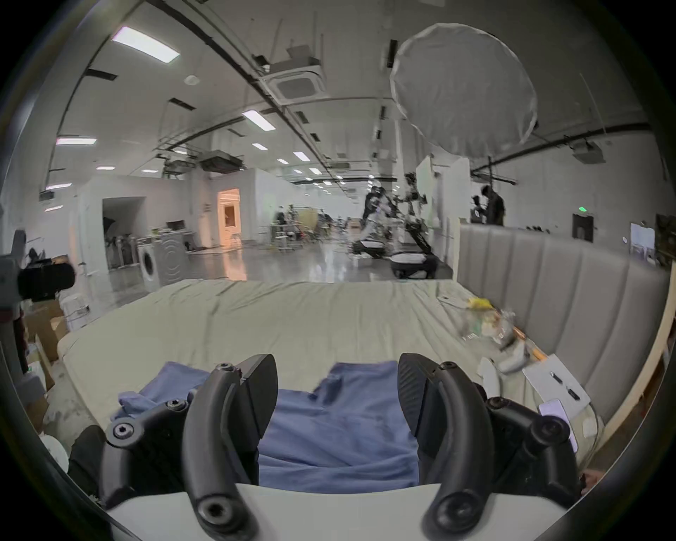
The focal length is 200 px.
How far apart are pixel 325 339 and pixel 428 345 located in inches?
12.41

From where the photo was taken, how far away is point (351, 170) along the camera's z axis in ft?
24.91

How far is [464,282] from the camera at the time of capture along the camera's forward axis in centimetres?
96.0

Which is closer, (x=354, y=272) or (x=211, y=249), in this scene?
(x=354, y=272)

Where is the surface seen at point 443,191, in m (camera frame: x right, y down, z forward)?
(1.964, -1.472, 3.218)

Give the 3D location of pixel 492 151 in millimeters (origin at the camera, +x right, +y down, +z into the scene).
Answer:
(892, -688, 793)

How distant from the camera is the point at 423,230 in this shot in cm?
273.6

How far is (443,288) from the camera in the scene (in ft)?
3.19

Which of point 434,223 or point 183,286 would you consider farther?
point 434,223

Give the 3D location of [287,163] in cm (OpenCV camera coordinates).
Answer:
(-208.7, -436.8, 724.6)

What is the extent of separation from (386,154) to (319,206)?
3468 millimetres

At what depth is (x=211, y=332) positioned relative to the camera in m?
0.60

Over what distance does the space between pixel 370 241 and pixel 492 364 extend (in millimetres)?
3932

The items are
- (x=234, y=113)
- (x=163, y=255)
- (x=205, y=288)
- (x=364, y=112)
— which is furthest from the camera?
(x=364, y=112)

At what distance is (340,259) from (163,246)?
3366 millimetres

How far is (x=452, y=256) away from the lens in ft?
9.84

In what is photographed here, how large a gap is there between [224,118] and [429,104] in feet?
25.30

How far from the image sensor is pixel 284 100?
2763 millimetres

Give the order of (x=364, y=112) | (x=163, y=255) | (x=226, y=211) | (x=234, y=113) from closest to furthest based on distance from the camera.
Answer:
(x=163, y=255) → (x=234, y=113) → (x=364, y=112) → (x=226, y=211)

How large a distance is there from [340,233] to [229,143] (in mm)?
5785

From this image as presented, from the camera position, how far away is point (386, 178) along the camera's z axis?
7.31 m

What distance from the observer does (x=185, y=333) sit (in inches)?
22.41

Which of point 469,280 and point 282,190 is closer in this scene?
point 469,280
